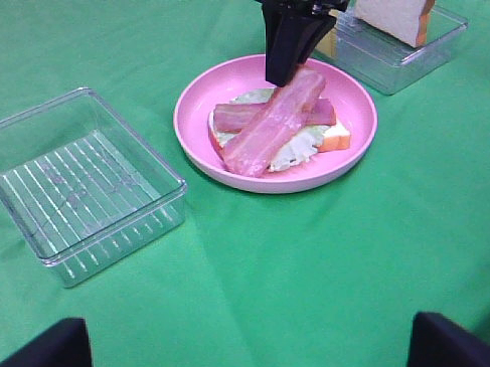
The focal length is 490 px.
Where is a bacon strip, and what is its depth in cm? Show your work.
Position in the image: (248, 153)
Edges: (231, 172), (321, 75)
Apparent size = √((321 - 231)² + (172 - 75)²) = 132 px
Actual size ≈ 13.5 cm
Distance = focal length × actual size / apparent size = 490 × 13.5 / 132 = 50.1 cm
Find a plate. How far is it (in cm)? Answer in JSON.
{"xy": [225, 80], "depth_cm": 57.5}
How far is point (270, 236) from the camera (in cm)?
45.2
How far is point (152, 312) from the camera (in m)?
0.404
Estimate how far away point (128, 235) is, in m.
0.429
